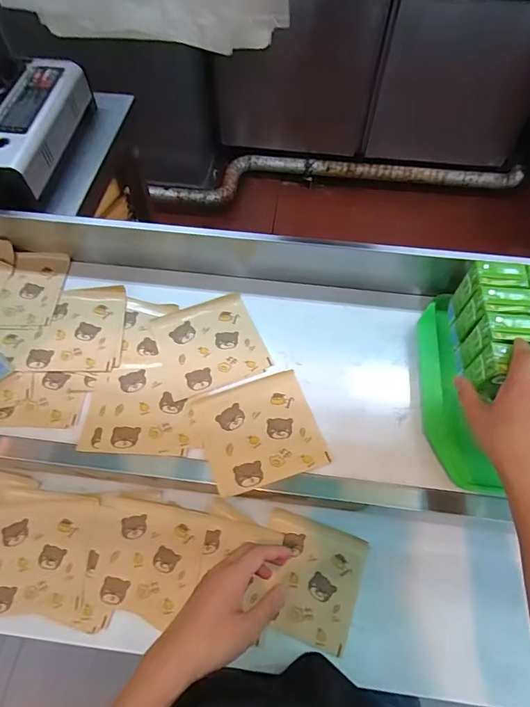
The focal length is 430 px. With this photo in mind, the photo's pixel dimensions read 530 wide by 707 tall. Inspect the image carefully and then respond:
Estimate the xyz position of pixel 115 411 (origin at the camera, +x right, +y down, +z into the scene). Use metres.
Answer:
(-0.203, 0.079, 0.583)

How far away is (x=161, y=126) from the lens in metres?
1.745

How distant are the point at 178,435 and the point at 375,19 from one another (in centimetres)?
156.8

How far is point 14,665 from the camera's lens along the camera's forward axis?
3.913ft

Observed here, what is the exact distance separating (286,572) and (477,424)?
32.9cm

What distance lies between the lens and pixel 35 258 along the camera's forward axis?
0.718 m

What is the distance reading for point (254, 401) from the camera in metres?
0.591

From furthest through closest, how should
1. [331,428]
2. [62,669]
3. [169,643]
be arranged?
[62,669] > [331,428] > [169,643]

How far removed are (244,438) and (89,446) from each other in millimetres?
201

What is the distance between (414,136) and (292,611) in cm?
176.5

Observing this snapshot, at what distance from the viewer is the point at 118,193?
1.042 metres

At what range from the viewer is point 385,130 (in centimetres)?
170.2

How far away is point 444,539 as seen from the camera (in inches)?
23.89

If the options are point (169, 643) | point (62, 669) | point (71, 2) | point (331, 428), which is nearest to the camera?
point (71, 2)

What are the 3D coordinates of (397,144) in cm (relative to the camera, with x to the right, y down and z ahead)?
(54.2, -85.5, 175.1)

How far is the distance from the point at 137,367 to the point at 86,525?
0.242 metres

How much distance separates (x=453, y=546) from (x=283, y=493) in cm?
24.9

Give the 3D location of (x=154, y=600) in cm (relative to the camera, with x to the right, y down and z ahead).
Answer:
(-15.0, 33.6, 58.3)

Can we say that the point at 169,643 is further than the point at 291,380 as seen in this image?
No

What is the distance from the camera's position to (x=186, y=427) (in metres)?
0.576

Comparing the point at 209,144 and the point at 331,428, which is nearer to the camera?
the point at 331,428

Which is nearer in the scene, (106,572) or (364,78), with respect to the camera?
(106,572)

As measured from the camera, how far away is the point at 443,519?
2.019ft
